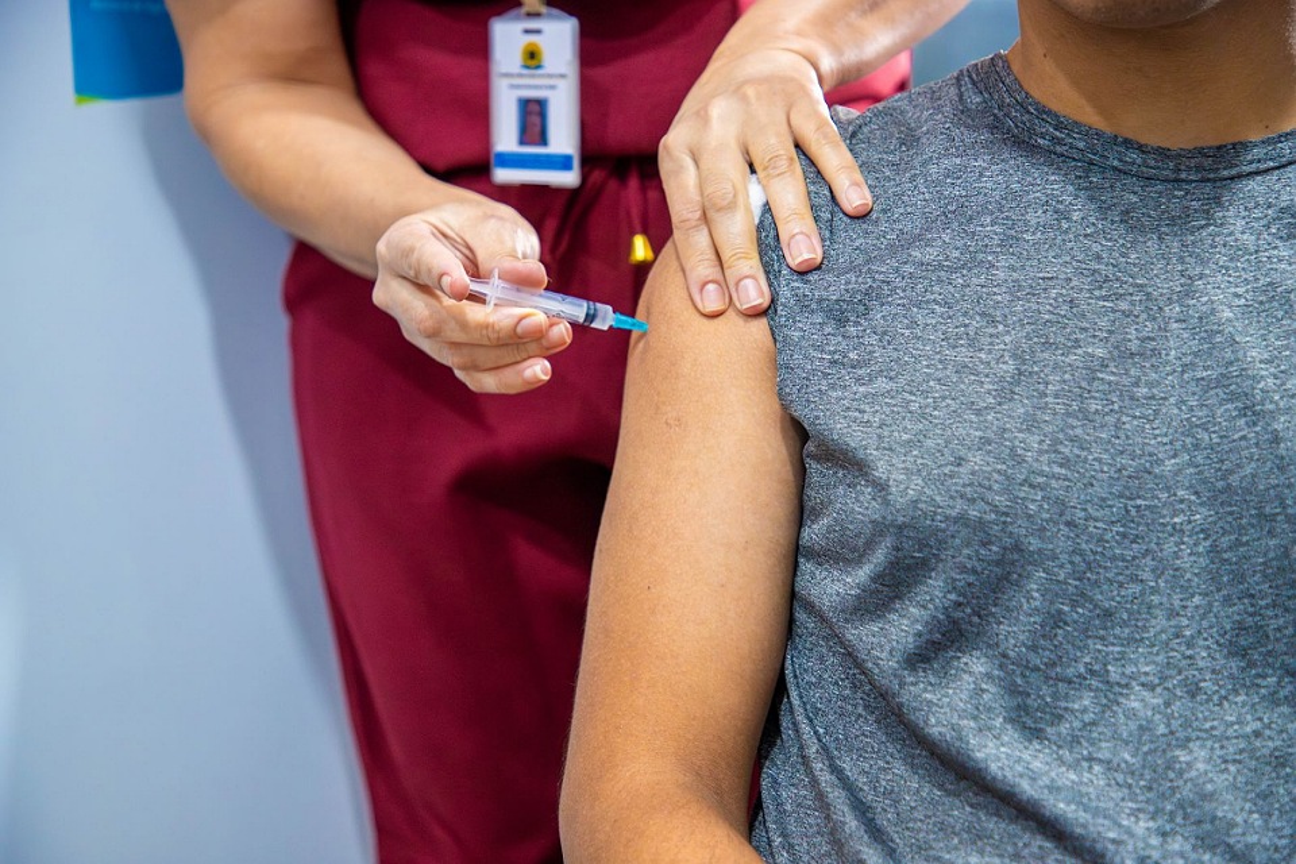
What's the actual width across the syringe (millimeters)?
14
What's the depth to the syringe (millimeters)?
1142
